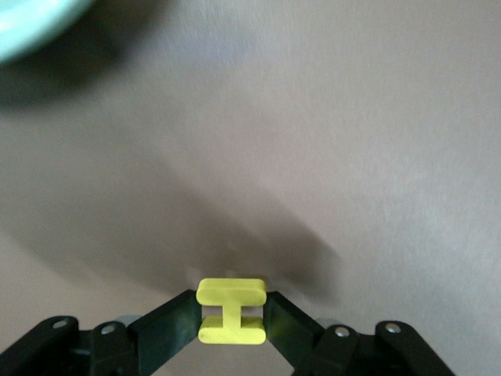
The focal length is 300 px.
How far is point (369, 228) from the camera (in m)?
0.145
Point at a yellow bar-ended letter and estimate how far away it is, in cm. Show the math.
Location: (230, 312)
Edges: (231, 278), (231, 344)
Span in pixels = 344 − 278 = 66 px
True span ≈ 3.1 cm
Depth = focal length × true span / span in pixels = 300 × 3.1 / 66 = 14.1 cm
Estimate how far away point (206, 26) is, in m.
0.131
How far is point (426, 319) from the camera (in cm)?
15.2
